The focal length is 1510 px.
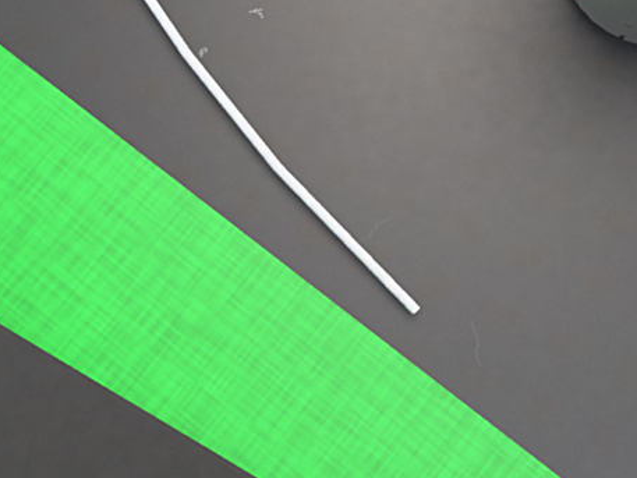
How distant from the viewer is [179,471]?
0.479m

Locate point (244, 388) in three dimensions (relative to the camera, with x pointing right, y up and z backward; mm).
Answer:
(-24, -49, -495)

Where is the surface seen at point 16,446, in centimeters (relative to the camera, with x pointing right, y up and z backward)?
(-9.6, -6.6, -47.8)

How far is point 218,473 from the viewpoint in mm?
479

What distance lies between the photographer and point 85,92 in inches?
20.17

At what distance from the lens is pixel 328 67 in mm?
518

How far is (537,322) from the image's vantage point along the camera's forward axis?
505 millimetres

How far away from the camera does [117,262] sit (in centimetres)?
50.1

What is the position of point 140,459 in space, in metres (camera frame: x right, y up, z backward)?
(-0.057, -0.070, -0.479)

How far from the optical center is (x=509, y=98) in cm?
52.0

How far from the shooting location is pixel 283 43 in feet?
1.703

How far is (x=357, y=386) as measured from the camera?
0.497m
